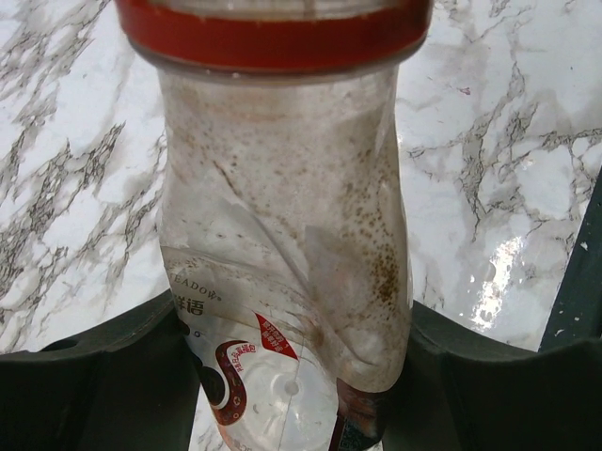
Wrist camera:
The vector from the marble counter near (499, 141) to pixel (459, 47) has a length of 0.094 m.
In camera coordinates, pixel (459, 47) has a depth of 0.310 m.
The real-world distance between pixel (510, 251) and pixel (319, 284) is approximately 0.228 m.
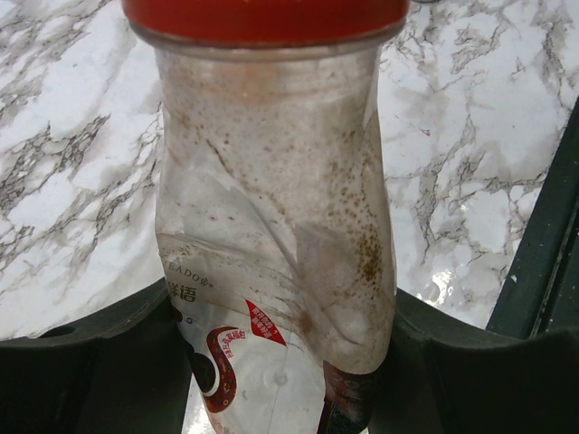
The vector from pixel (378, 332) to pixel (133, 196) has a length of 0.278 m.
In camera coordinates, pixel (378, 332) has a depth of 0.079 m.
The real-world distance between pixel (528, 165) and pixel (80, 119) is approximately 0.417 m.
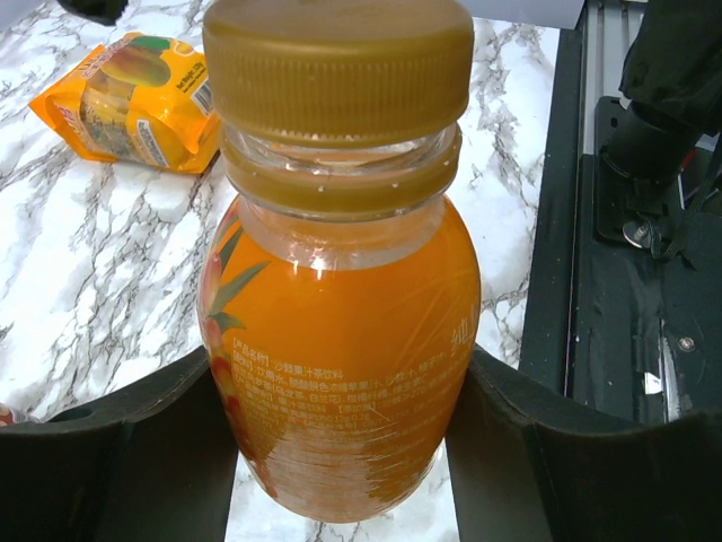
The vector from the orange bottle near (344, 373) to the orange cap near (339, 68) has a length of 0.046 m.
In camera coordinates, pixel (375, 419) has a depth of 0.082 m.
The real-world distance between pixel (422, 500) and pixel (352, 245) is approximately 0.246 m.
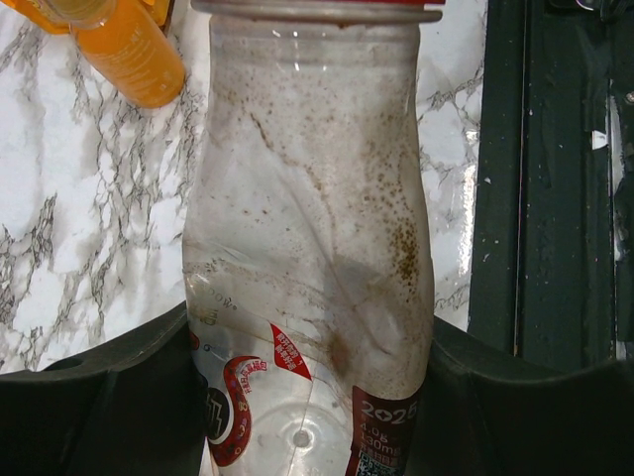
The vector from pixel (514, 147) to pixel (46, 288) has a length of 0.422 m.
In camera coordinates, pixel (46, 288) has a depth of 0.340 m.
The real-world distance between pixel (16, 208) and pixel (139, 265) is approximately 0.145 m.
